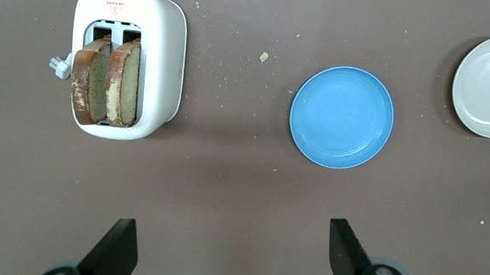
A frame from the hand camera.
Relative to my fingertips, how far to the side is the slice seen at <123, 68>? 149 mm left.
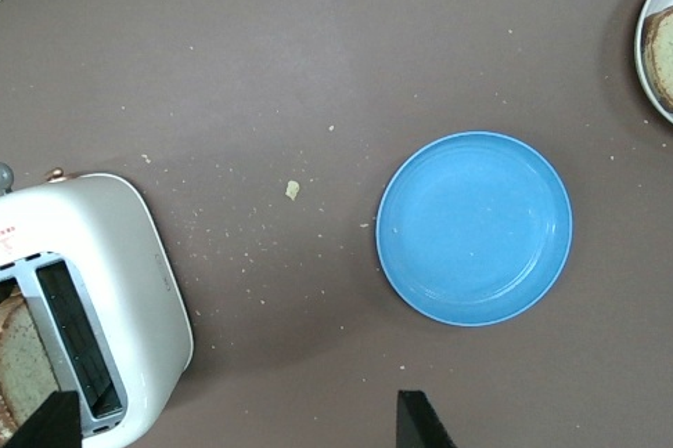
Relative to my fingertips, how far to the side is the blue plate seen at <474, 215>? 216 mm right.
